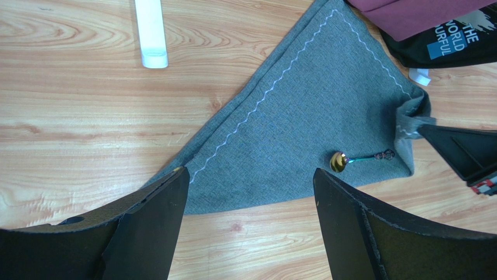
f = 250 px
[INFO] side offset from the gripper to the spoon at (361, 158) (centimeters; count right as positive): 19.2
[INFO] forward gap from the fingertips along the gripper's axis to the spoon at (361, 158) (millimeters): 183
